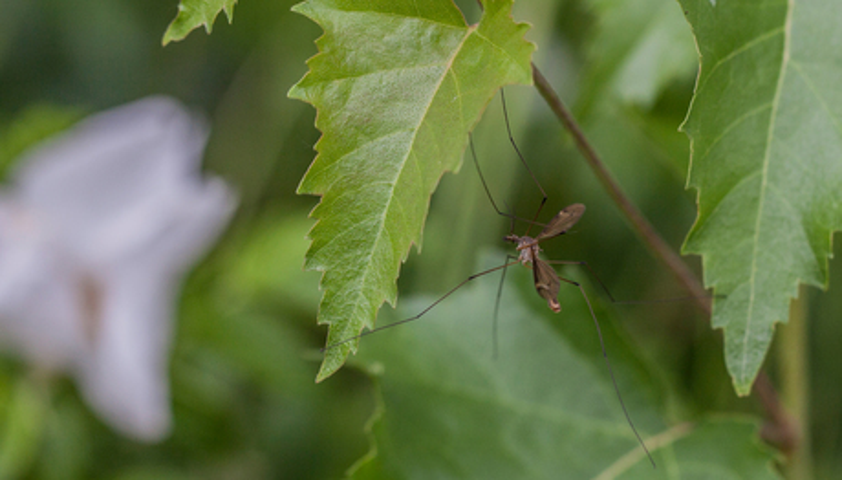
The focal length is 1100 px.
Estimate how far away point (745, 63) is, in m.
0.135
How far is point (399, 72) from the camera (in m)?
0.126
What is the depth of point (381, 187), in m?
0.125
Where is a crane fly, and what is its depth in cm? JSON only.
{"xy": [533, 262], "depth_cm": 16.2}
